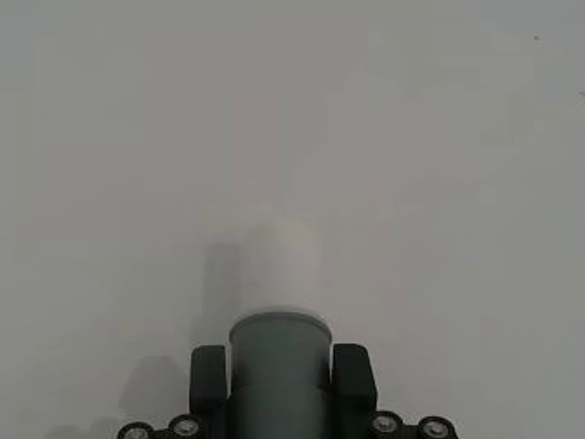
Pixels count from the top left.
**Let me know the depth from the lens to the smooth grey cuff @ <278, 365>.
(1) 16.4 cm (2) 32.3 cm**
1

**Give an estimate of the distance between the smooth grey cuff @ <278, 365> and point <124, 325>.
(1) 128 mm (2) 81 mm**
2

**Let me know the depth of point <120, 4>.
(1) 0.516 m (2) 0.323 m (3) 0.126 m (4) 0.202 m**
2

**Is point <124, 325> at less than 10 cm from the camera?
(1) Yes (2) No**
2

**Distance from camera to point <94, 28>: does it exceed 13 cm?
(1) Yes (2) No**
1

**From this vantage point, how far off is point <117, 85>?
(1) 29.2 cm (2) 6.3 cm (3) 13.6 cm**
1

